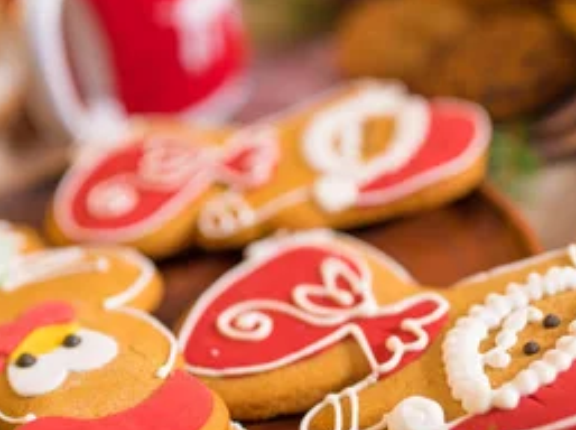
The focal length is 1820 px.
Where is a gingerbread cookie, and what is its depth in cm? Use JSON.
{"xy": [274, 171], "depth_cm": 53.7}
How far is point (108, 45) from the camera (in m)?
0.626
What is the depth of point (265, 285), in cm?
48.7
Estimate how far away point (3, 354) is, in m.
0.458
